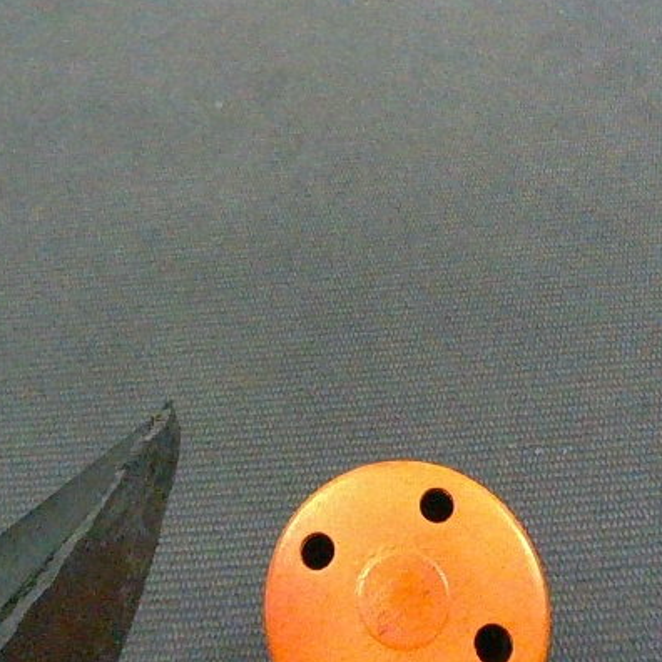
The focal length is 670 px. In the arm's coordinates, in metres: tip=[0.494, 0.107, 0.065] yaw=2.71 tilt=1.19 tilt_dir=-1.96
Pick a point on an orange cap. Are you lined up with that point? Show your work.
Orange cap: at (405, 577)
Going straight down, the gripper lands at: (429, 488)
Gap right in the picture ≈ -0.005 m
Gap up in the picture ≈ -0.015 m
Picture right, in the arm's axes = (cos(yaw), sin(yaw)) = (cos(2.71), sin(2.71)) = (-0.908, 0.418)
Picture up, in the arm's axes = (-sin(yaw), cos(yaw)) = (-0.418, -0.908)
Move = gap right × picture right + gap up × picture up = -0.005 × (-0.908, 0.418) + (-0.015) × (-0.418, -0.908) = (0.011, 0.012) m
Target = tip + move = (0.494, 0.107) + (0.011, 0.012) = (0.505, 0.119) m
Length of the move = √(0.011² + 0.012²) = 0.016 m
Lined up (within 0.02 m)? 0.016 < 0.02, so yes
